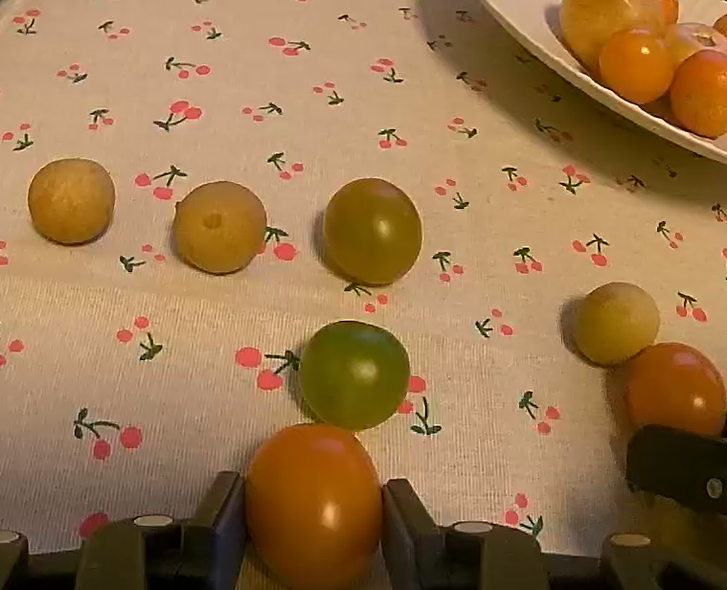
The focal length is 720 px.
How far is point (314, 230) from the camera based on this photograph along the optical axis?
0.724 feet

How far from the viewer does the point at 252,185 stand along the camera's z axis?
227 mm

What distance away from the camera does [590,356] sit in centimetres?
21.1

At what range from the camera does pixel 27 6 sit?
0.860 ft

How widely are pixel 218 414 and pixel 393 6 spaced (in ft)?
0.74

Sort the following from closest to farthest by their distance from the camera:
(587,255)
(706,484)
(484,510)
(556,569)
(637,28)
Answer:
(556,569) < (706,484) < (484,510) < (587,255) < (637,28)

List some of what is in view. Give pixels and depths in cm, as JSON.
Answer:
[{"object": "orange tomato", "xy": [315, 508], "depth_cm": 13.4}]

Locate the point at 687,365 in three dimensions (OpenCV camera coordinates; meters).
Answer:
(0.093, 0.019, 0.188)

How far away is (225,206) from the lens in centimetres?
19.0

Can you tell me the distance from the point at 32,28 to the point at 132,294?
14.4cm

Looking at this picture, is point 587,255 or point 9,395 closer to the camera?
point 9,395

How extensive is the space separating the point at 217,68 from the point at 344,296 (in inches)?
4.51

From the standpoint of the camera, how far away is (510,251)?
9.28 inches

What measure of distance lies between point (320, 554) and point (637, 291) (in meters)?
0.13

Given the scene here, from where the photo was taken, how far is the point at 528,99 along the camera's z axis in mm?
295

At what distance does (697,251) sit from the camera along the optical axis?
0.26 m

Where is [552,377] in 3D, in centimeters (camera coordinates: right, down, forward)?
(5.6, 2.4, 20.7)

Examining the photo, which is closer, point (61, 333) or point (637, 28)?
point (61, 333)
